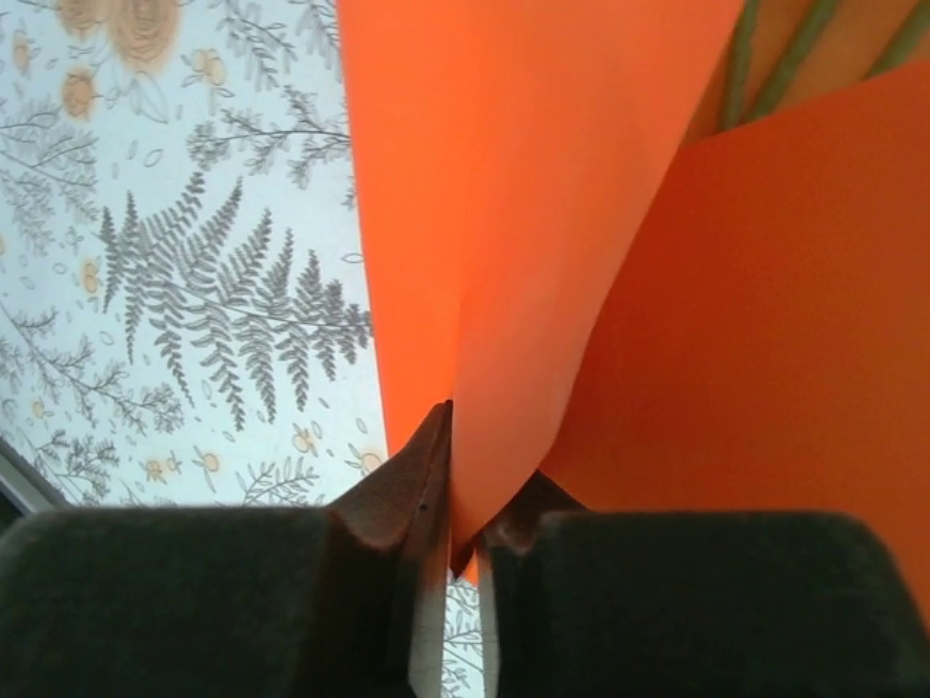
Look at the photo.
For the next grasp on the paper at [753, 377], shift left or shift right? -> Right.
